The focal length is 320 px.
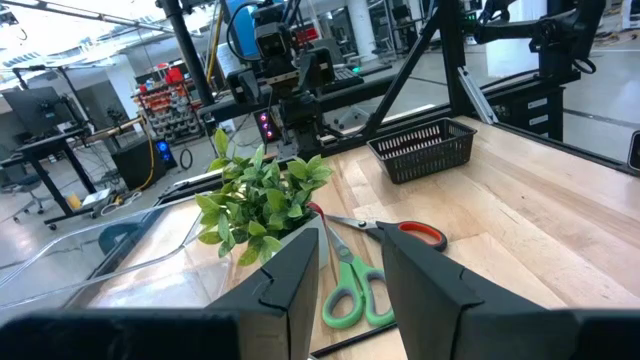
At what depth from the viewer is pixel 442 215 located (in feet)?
1.34

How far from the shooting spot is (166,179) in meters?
4.47

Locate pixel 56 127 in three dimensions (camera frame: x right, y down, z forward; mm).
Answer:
(-3008, -630, 3613)

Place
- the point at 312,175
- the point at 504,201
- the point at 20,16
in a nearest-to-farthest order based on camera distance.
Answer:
the point at 312,175 → the point at 504,201 → the point at 20,16

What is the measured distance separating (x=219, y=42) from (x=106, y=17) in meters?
3.73

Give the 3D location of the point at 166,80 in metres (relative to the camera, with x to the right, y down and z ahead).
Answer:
(-2.211, -1.453, 4.547)

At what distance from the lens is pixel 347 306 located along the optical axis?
314 millimetres

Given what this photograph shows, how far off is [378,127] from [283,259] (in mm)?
710

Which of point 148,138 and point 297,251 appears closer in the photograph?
point 297,251

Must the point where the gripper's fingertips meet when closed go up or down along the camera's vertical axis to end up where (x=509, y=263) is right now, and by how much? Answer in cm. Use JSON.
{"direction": "down", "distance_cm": 5.7}

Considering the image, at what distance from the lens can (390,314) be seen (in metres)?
0.29

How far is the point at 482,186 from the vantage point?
442 millimetres

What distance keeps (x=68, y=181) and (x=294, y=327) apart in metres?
5.65

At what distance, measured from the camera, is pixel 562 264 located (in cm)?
28.5

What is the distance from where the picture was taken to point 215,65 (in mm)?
1374

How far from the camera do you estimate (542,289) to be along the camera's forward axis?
268 mm

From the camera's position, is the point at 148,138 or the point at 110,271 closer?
the point at 110,271

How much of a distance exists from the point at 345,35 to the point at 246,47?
12.065ft

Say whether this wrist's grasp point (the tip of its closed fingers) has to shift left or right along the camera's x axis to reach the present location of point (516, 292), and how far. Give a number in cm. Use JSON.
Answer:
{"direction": "right", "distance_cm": 15.4}

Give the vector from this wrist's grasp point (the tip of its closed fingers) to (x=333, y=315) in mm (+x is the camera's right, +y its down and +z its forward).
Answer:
(0, 108, 200)

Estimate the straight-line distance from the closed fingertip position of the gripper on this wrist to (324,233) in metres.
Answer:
0.25

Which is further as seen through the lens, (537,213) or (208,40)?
(208,40)

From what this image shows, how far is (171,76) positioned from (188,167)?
4.293 feet

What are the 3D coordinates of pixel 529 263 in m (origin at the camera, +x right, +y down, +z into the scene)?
(0.191, 0.074, 0.297)

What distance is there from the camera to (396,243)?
9.2 cm

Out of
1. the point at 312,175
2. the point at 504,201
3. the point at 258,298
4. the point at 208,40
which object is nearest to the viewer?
the point at 258,298

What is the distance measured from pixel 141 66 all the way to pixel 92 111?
0.90 m
